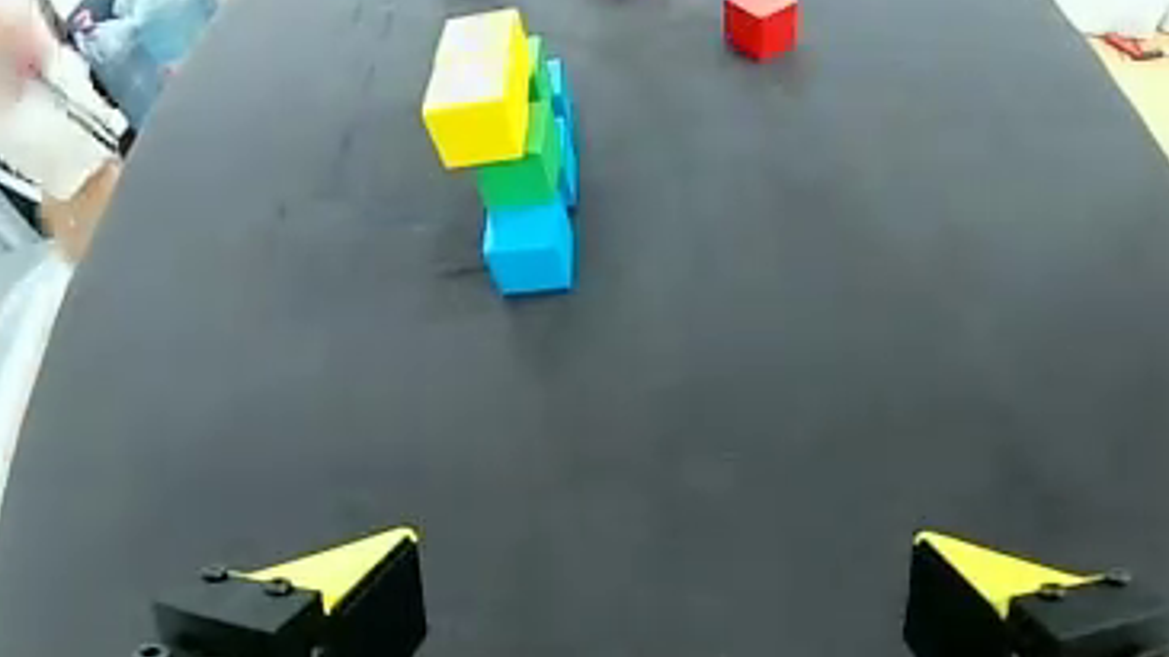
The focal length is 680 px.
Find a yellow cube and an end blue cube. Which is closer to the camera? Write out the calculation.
Yellow cube: pixel (478, 91), depth ≈ 22.5 cm
End blue cube: pixel (526, 241), depth ≈ 26.1 cm
Compare the depths: 22.5 < 26.1
Closer: yellow cube
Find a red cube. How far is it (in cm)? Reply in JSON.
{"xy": [763, 17], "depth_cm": 33.5}
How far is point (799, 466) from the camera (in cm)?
23.4
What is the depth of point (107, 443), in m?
0.25
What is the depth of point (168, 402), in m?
0.27
